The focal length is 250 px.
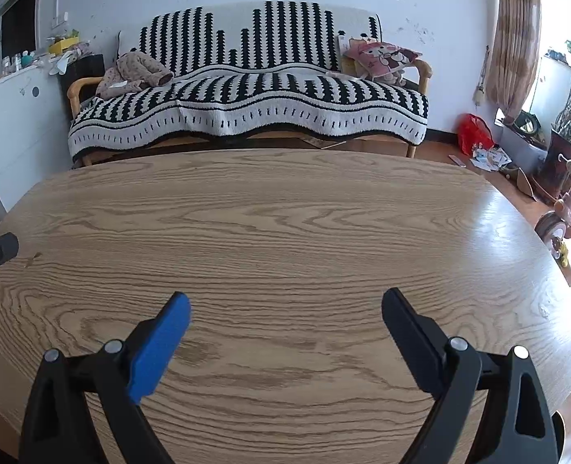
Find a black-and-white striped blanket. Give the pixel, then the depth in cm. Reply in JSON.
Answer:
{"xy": [253, 101], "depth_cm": 81.6}

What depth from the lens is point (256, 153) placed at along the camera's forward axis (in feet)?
1.447

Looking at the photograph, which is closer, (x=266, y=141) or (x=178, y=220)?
(x=178, y=220)

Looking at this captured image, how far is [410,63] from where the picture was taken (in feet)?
2.818

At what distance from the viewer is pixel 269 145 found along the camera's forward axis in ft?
3.221

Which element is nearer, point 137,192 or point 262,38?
point 137,192

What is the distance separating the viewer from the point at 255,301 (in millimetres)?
226

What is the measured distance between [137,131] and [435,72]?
198.8 cm

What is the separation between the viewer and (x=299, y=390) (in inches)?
6.57

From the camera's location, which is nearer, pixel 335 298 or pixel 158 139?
pixel 335 298

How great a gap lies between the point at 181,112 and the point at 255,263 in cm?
80.6

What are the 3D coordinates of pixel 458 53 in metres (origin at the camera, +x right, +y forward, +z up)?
(1.356, 1.225, 1.391)

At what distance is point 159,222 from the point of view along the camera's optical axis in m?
0.303

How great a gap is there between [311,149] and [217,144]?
0.556 metres

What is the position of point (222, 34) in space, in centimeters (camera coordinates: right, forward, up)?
(-34.7, 102.8, 107.5)

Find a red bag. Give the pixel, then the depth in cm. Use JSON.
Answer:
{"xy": [475, 132], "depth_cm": 151.9}

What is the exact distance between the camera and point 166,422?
0.448 feet

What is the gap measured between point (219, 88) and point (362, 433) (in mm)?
1017

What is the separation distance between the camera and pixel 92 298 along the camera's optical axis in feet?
0.691
